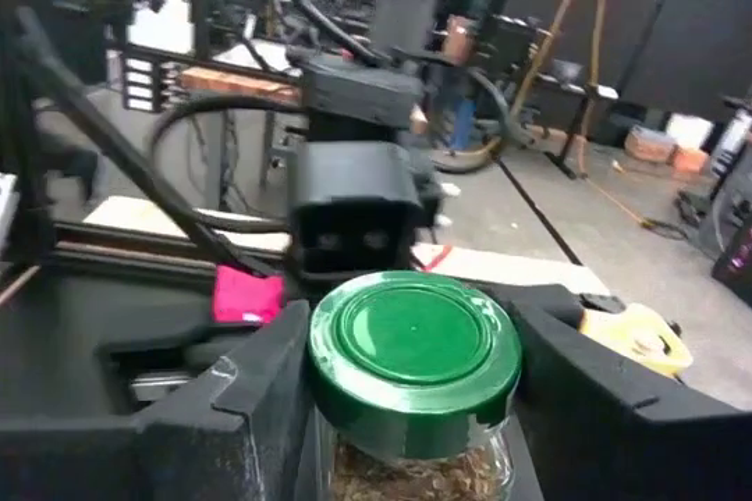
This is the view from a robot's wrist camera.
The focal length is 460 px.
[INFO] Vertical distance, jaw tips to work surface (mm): 265
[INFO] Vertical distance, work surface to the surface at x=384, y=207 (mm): 262
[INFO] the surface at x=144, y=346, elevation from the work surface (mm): 209
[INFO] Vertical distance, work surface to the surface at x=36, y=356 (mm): 0
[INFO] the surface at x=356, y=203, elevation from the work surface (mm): 263
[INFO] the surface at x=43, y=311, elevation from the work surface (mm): 0
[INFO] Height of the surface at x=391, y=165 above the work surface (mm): 273
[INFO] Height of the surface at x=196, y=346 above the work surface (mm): 206
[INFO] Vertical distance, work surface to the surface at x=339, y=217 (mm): 256
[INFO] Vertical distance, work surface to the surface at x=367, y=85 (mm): 290
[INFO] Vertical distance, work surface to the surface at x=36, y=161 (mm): 116
